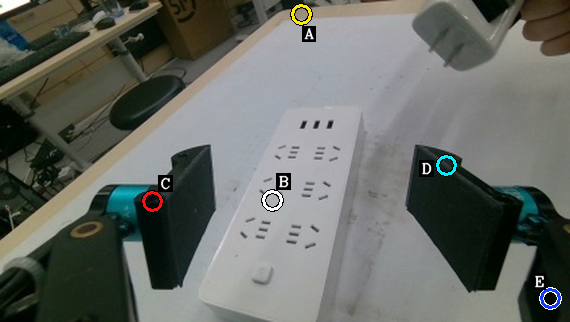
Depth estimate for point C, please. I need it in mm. 71
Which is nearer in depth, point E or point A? point E
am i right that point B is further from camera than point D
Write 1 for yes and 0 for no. 1
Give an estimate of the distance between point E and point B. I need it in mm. 191
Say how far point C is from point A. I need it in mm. 652
